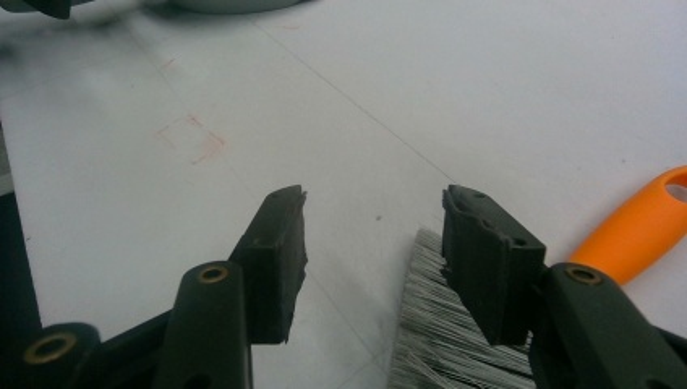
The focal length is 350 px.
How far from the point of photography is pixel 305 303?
15.6 centimetres

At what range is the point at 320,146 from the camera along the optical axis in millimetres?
214

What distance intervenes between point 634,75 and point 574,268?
0.25 meters

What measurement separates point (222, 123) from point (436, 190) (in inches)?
5.59

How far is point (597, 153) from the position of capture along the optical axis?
202 mm

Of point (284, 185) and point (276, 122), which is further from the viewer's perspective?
point (276, 122)

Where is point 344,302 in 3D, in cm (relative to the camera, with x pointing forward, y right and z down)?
(15.6, 0.1, 4.8)

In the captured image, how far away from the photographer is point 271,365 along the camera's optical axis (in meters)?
0.14

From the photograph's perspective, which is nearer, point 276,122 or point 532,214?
point 532,214

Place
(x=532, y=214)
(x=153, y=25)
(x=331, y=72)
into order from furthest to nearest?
1. (x=153, y=25)
2. (x=331, y=72)
3. (x=532, y=214)

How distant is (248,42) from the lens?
290mm

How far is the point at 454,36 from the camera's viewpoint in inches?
11.12

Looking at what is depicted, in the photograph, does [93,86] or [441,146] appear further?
[93,86]

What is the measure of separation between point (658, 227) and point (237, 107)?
24.0 centimetres

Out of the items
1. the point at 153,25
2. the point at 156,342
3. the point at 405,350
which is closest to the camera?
the point at 156,342

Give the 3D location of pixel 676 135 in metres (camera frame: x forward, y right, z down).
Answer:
(0.207, 0.197, -0.035)

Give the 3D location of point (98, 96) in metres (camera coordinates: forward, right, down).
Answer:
(0.254, -0.178, -0.071)

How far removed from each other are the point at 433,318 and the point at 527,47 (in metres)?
0.23

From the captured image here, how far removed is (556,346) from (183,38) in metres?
0.33

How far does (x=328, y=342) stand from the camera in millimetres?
146

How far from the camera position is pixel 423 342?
14.3 centimetres

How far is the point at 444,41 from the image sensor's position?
0.28m

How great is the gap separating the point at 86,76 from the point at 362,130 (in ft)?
0.72
